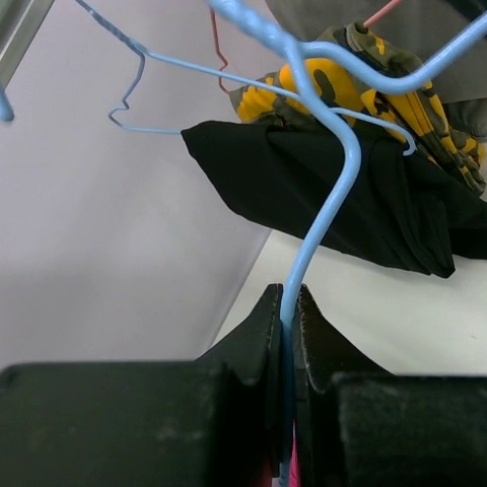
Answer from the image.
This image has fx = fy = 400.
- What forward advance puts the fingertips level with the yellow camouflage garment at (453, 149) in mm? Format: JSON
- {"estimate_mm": 238}
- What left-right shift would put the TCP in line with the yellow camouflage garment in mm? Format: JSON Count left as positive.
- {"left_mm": -160}
